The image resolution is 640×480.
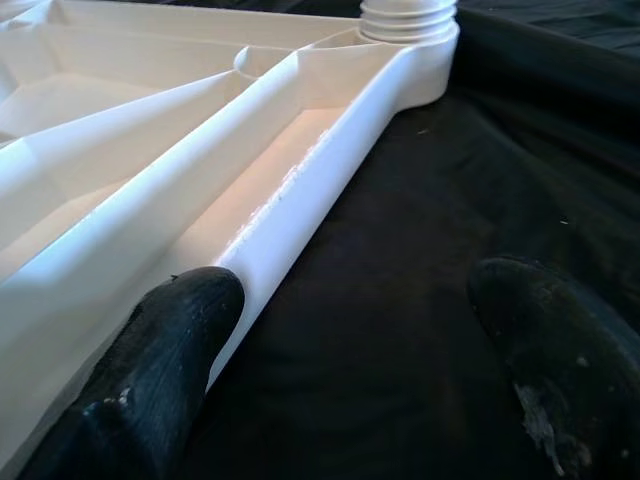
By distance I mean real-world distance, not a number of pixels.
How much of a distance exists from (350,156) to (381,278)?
53 mm

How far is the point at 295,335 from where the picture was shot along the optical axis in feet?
0.389

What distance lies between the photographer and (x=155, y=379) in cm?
6.1

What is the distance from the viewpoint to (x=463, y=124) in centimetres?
20.1

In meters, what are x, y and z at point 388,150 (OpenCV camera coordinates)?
(0.032, -0.041, 0.191)

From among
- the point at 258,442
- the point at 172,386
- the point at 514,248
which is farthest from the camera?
the point at 514,248

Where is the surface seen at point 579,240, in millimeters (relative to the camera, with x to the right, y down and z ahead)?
(86, 1, 133)

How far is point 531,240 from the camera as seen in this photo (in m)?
0.137

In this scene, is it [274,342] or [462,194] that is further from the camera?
[462,194]

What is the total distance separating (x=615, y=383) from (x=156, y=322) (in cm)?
7.4

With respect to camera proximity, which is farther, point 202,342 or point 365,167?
point 365,167

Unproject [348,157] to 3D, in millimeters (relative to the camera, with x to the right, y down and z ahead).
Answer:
(11, -31, 156)

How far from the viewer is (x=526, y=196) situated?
0.502 ft

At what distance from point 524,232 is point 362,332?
0.229 feet

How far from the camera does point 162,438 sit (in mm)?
64

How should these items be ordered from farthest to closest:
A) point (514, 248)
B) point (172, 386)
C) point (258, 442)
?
point (514, 248) → point (258, 442) → point (172, 386)

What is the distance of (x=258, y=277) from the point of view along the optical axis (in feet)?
0.364

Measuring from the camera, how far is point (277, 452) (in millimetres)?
94

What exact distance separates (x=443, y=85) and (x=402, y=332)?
5.63 inches

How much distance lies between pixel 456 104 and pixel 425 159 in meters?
0.053

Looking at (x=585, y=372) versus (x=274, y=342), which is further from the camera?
(x=274, y=342)

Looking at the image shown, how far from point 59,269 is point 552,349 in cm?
10.8

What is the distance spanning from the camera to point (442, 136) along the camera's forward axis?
198 millimetres
